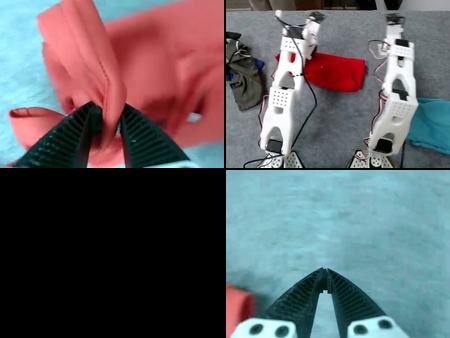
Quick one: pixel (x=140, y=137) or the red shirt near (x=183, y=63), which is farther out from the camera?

the red shirt near (x=183, y=63)

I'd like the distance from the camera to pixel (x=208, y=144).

approximately 188 mm

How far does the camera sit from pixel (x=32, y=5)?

approximately 176 mm

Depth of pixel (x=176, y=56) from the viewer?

approximately 160 mm

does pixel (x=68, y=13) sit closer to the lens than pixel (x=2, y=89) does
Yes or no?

yes

